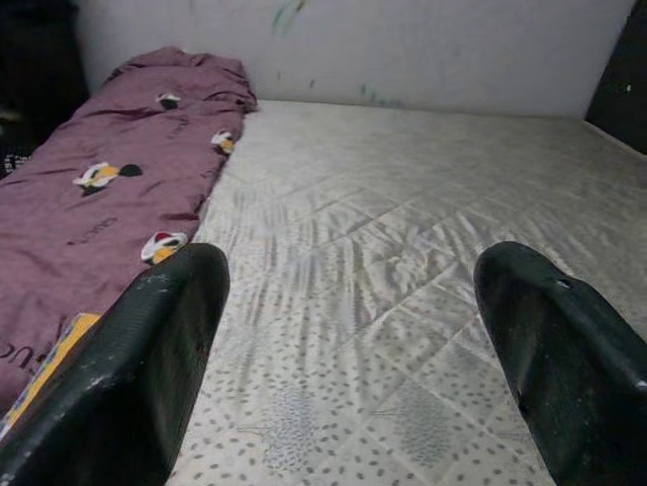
Out of the surface at column 146, row 118 and the surface at column 339, row 193, which is closer in?
A) the surface at column 146, row 118
B) the surface at column 339, row 193
B
Farther one, the surface at column 525, row 223 or the surface at column 196, row 132?
A) the surface at column 525, row 223
B) the surface at column 196, row 132
B
Tell me whether the surface at column 49, row 306 is closer to the camera than the surface at column 482, row 223.
A) Yes
B) No
A
What distance separates the surface at column 223, row 397 from the camera?
A) 0.17 m
B) 0.49 m
C) 0.29 m
D) 0.82 m
B
